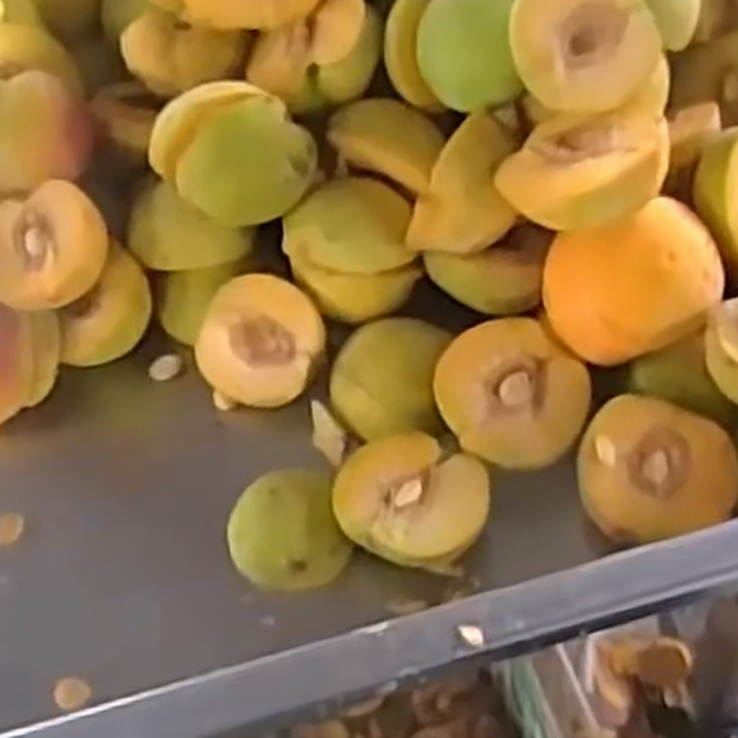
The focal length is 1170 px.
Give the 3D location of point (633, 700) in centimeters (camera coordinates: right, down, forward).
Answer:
(16.9, 21.1, 73.4)

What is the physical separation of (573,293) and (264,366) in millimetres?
146

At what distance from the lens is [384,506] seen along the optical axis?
475 mm

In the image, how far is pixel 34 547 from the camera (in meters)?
0.529

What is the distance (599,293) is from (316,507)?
146 millimetres

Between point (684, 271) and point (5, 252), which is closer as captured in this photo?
point (684, 271)

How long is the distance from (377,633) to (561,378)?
148 millimetres

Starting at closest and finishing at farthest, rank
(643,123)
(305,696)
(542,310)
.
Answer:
(305,696) < (643,123) < (542,310)

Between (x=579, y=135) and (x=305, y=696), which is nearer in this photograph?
(x=305, y=696)

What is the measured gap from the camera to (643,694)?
736mm

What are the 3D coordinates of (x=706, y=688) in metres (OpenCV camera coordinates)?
(0.210, 0.199, 0.715)

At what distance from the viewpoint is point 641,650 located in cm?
73.1

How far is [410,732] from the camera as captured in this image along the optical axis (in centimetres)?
76.2

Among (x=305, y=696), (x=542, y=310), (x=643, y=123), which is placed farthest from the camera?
(x=542, y=310)

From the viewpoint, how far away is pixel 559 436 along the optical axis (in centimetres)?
49.0

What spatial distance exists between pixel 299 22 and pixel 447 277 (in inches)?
5.37

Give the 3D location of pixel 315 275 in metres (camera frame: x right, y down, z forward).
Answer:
(-0.024, -0.042, 0.536)

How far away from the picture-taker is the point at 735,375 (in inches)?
17.93

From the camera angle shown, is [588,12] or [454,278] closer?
[588,12]

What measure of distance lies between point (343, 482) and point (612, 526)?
0.364 feet

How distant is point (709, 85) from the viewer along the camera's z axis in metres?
0.552

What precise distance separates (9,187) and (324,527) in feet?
0.747

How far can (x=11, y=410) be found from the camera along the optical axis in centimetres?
54.8
